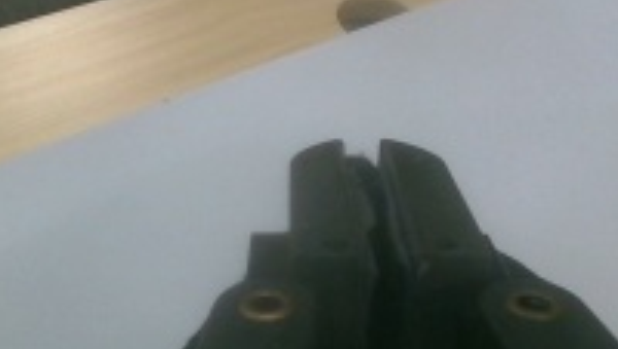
point (307, 106) distance from point (254, 347) (cm):
25
nearer to lens (point (47, 236) / point (41, 72)):
point (47, 236)
3D distance between point (4, 325) and point (41, 72) (cm):
15
depth reading for point (4, 325) (cm):
22
depth reading for point (585, 264) (cm):
27
viewer distance to point (594, 294) (cm):
26
point (307, 106) distance from viewpoint (cm):
31
